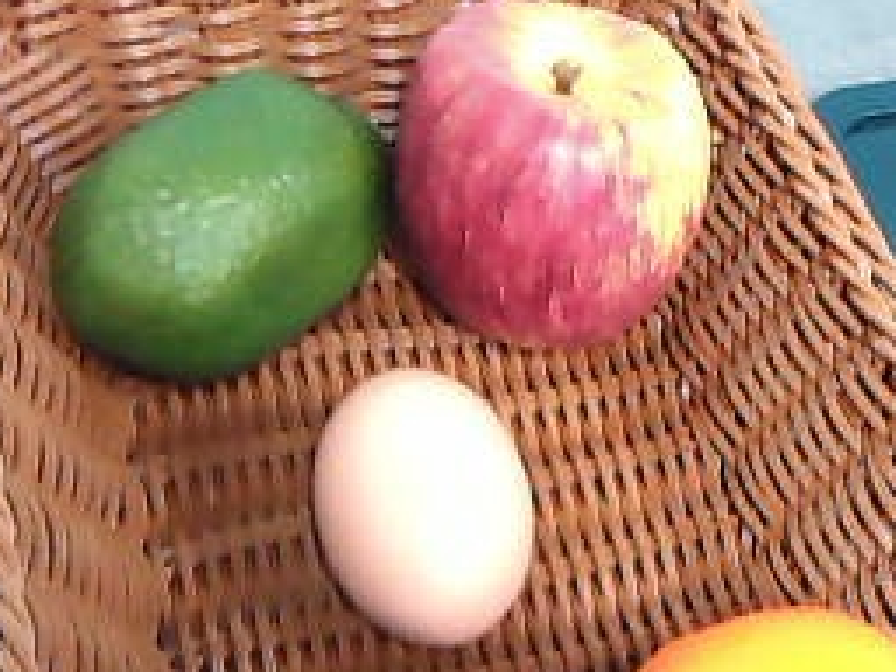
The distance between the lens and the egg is 30.8 centimetres.
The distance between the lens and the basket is 28.0 centimetres.
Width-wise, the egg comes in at 4.3 centimetres.
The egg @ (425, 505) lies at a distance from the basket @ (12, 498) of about 7.5 centimetres.
